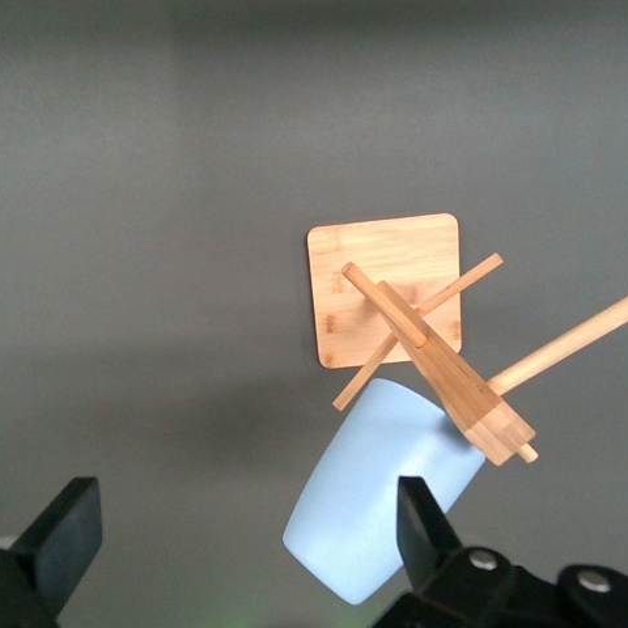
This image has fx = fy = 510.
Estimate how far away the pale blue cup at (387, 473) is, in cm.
26.5
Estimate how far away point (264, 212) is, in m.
0.552
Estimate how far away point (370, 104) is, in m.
0.523
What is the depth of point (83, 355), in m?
0.597
